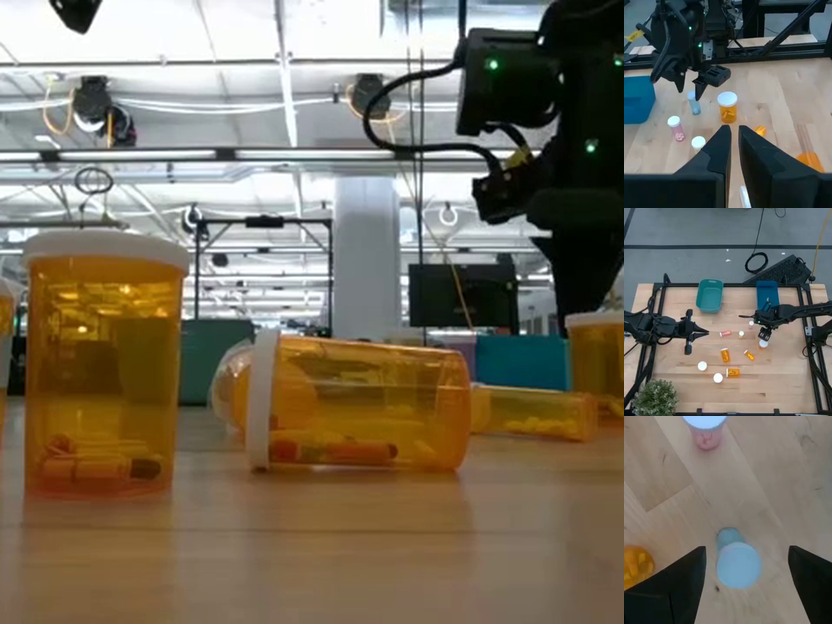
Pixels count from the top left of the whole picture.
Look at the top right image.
<question>Would the white cap at (727,97) remain out ahead of the end effector after it moves 20 centimeters forward? Write 1 for yes and 0 for no.</question>
<answer>1</answer>
